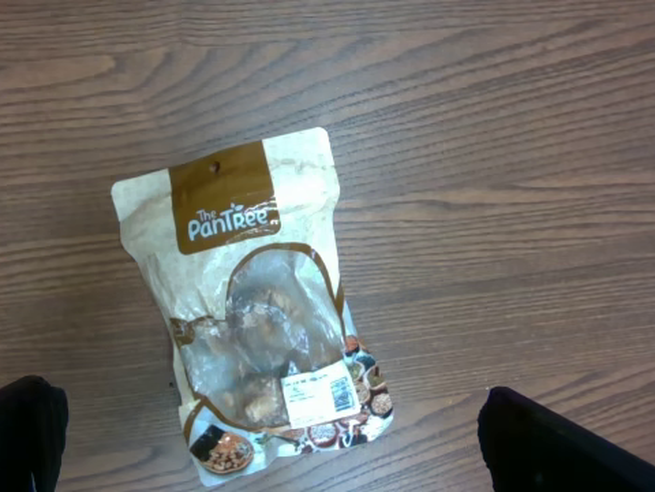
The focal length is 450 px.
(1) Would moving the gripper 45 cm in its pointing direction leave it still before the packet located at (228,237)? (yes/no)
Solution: no
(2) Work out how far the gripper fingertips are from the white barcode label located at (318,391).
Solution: approximately 21.8 cm
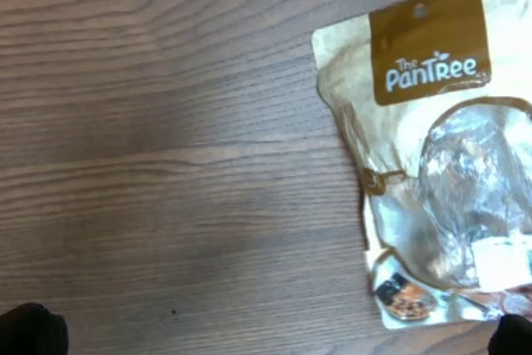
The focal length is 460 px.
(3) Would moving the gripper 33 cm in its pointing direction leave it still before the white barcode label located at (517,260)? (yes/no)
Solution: no
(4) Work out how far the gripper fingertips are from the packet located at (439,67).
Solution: approximately 22.6 cm
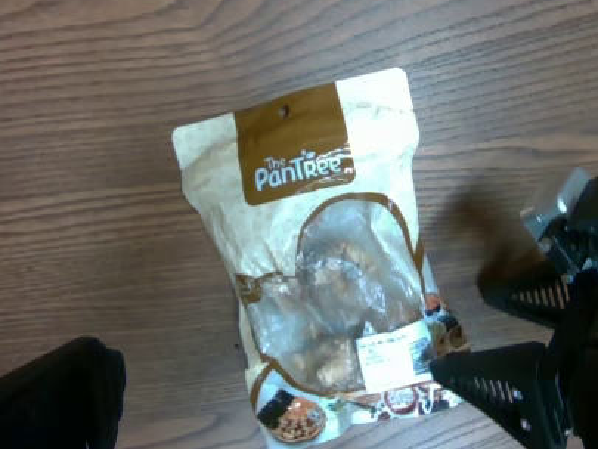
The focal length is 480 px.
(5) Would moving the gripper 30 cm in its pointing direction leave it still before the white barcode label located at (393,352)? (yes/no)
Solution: no
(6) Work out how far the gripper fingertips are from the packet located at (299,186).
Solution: approximately 20.1 cm
